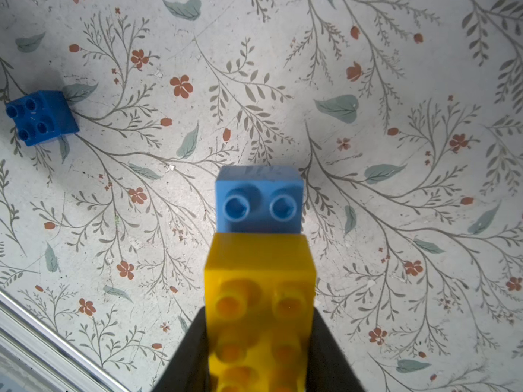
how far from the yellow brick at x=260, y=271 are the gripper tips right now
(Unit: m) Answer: 0.035m
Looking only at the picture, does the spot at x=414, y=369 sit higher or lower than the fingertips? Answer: lower
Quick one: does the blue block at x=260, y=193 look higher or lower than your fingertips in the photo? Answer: higher
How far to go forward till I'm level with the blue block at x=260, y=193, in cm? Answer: 1.3cm
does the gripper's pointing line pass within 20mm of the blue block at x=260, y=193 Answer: no
